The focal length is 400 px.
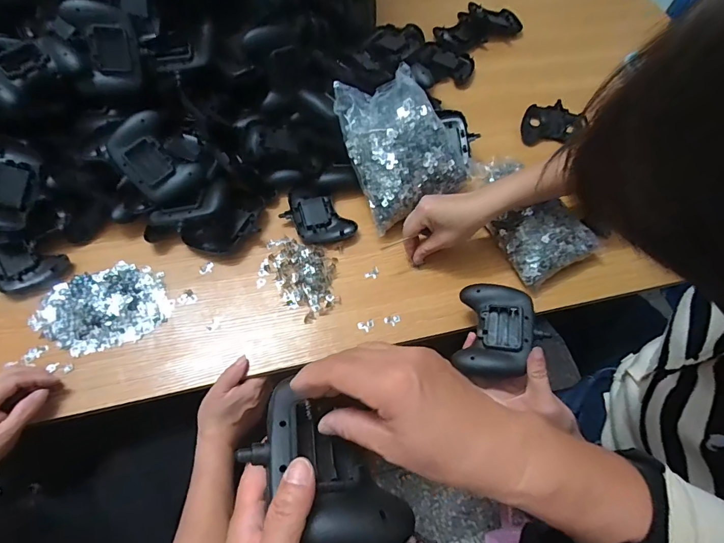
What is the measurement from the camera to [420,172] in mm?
589

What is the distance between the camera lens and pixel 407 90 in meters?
0.619

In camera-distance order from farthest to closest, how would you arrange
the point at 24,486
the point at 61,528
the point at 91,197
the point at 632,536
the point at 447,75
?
the point at 447,75
the point at 91,197
the point at 24,486
the point at 61,528
the point at 632,536

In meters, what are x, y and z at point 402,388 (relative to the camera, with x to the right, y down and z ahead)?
(0.022, 0.064, 0.218)

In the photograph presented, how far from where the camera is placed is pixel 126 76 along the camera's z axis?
591 millimetres

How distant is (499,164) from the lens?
0.668 meters

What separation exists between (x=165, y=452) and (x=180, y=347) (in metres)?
0.154

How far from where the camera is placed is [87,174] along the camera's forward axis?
57.0cm

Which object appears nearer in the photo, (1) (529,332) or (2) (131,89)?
(1) (529,332)

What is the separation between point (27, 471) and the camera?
49.6 centimetres

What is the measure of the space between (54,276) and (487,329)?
0.611 meters

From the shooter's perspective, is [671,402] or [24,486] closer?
[671,402]

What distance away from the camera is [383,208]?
59.6cm

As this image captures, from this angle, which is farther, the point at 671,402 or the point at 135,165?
the point at 135,165

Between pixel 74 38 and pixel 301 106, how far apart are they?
32.8cm

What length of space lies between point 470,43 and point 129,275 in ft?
2.576

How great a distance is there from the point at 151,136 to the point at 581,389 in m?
0.801

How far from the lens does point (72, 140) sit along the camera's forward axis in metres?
0.599

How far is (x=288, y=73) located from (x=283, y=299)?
356mm

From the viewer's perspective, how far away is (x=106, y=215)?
60.1 centimetres

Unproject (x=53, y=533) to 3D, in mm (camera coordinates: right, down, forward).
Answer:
(-297, 252, 386)

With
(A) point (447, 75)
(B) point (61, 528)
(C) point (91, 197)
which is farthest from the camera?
(A) point (447, 75)

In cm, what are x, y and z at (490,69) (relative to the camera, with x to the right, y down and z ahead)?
(26.1, -41.0, 81.4)
